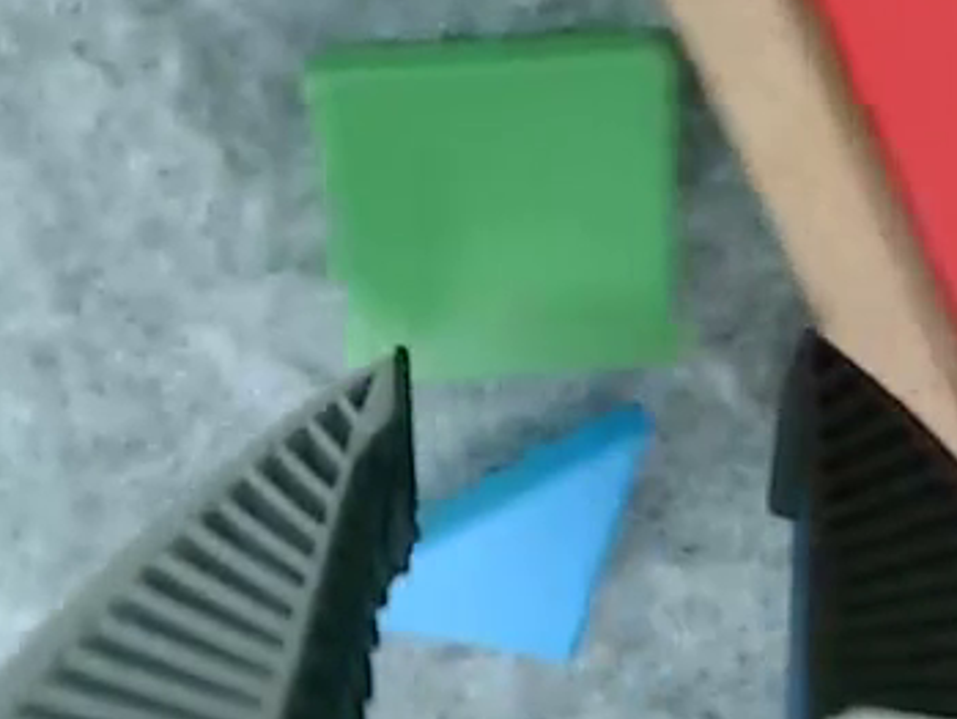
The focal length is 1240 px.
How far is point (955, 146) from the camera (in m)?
0.115
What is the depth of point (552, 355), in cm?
12.5
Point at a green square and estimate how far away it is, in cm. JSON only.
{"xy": [505, 204], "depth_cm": 11.8}
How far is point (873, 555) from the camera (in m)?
0.092
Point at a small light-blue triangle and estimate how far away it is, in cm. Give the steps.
Pixel: (533, 539)
Edges: (452, 497), (612, 553)
Size in the image = sqrt((612 - 452)^2 + (553 - 497)^2) = 170 px
Real size ≈ 1.9 cm
Depth = focal length * real size / size in the image = 1240 * 1.9 / 170 = 13.9 cm
